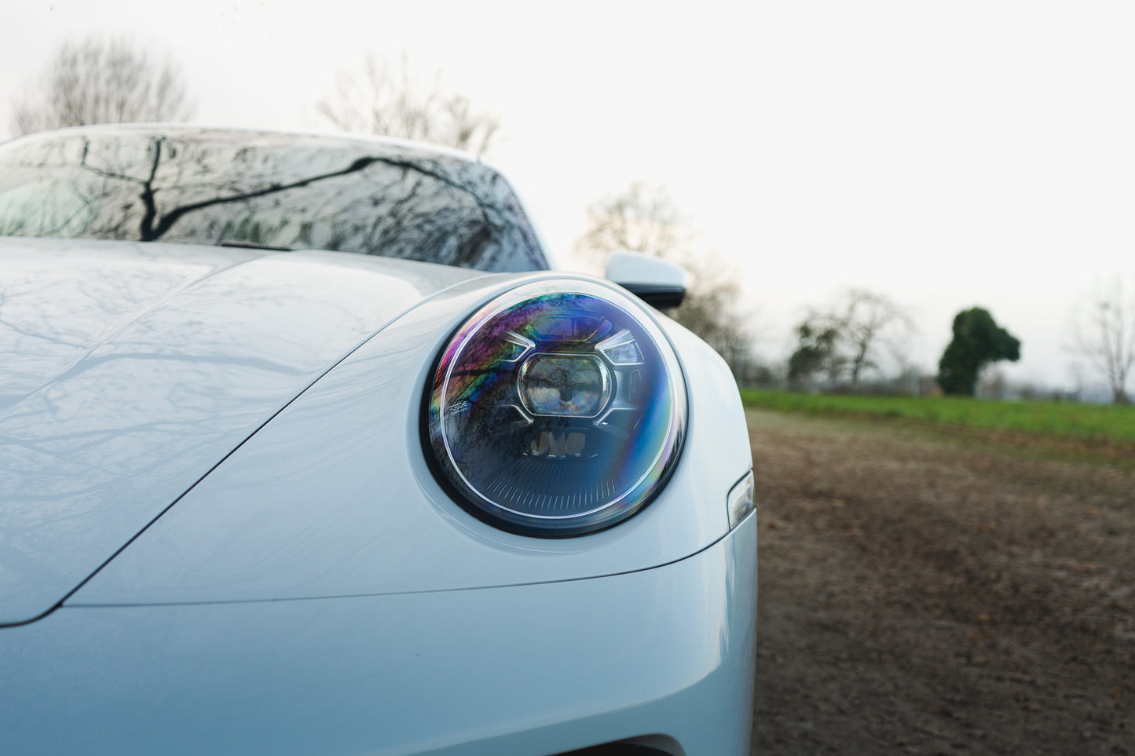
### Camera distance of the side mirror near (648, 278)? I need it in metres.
about 1.93 m

